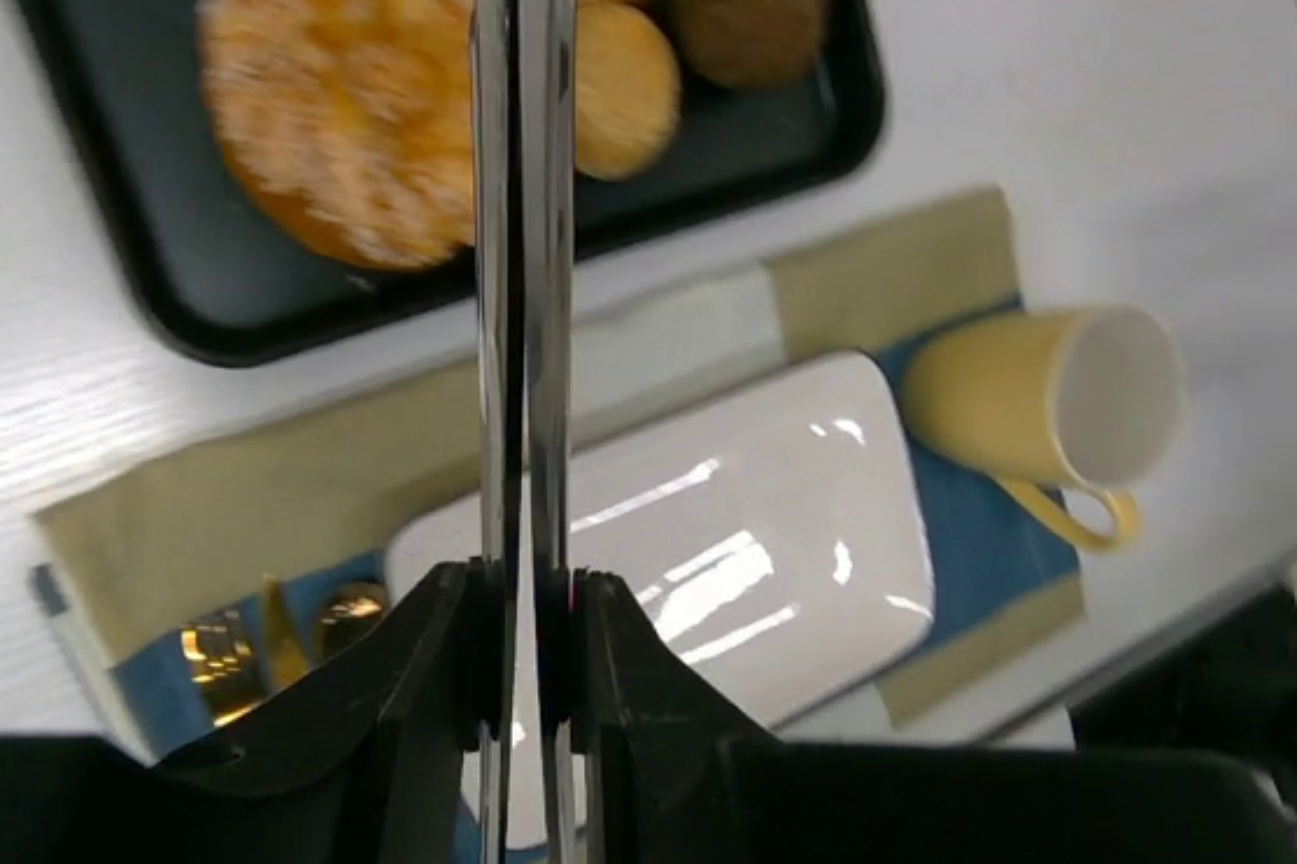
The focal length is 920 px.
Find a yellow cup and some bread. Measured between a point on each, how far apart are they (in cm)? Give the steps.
Yellow cup: at (1042, 399), depth ≈ 37.3 cm
Bread: at (629, 85), depth ≈ 36.0 cm
Gap across the image ≈ 21.0 cm
Depth gap = 37.3 − 36.0 = 1.3 cm
Total distance = √(gap across the image² + depth gap²) = √(21.0² + 1.3²) = 21.0 cm
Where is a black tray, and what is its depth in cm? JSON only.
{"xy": [236, 294], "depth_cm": 34.9}
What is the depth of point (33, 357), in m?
0.325
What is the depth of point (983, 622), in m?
0.493
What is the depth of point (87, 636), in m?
0.334
